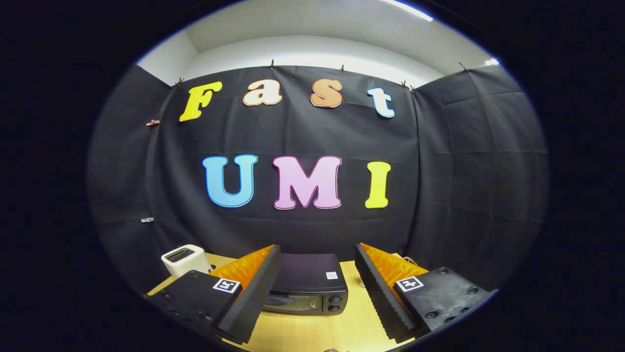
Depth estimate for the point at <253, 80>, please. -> 30.6 inches
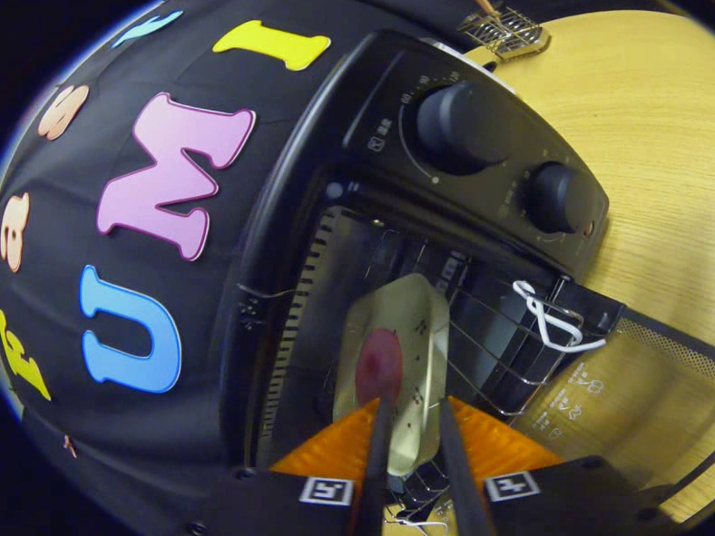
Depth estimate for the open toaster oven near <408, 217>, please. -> 4.1 inches
